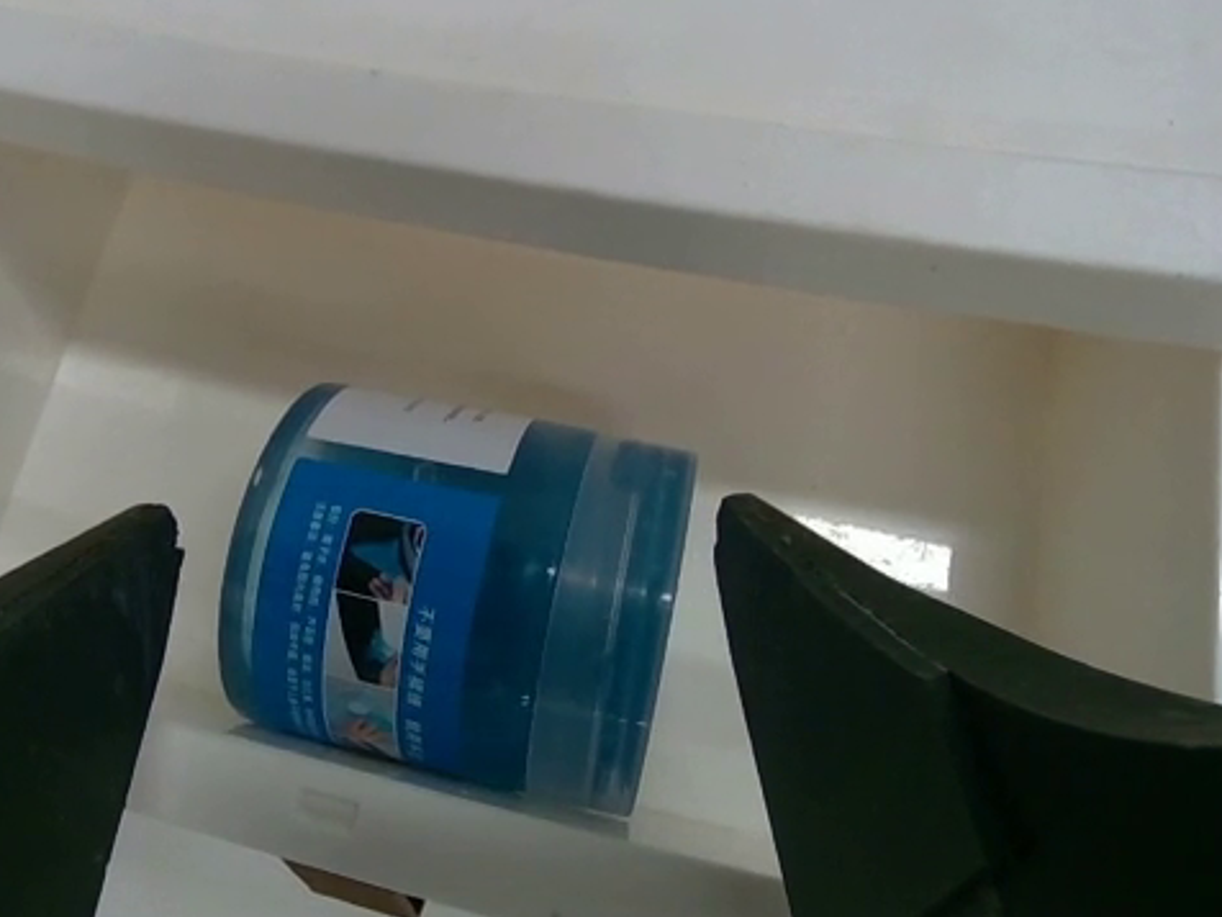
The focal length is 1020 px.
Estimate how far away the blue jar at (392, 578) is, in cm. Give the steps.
Real size: about 6.8 cm
Opposite edges: (232, 546), (665, 635)
Size in the image = sqrt((665 - 232)^2 + (635 - 546)^2) = 442 px
Distance = focal length * real size / size in the image = 1020 * 6.8 / 442 = 15.7 cm
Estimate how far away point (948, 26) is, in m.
0.160
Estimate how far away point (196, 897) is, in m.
0.357
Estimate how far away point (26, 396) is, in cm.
23.9
